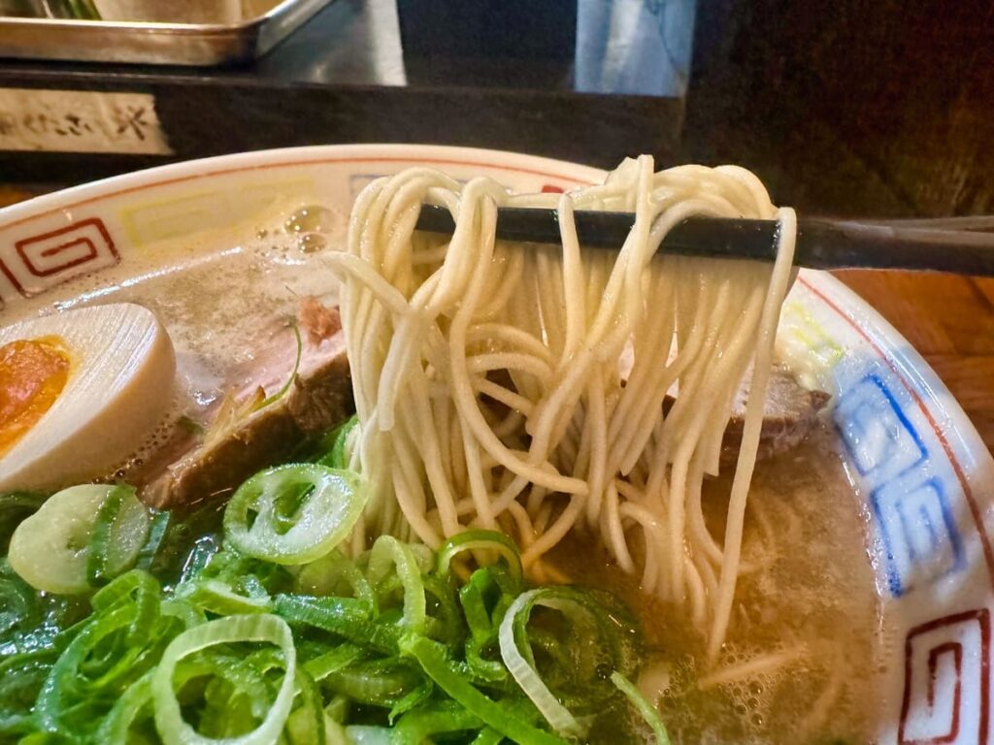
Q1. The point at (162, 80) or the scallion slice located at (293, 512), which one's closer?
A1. The scallion slice located at (293, 512).

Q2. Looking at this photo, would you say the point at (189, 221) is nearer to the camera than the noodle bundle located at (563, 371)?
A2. No.

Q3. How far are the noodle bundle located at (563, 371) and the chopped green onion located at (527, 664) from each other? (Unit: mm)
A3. 46 mm.

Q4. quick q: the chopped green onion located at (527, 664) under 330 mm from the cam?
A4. Yes.

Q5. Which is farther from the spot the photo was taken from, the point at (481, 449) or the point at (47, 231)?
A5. The point at (47, 231).

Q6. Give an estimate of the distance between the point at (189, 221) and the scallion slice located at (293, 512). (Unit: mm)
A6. 107 mm.

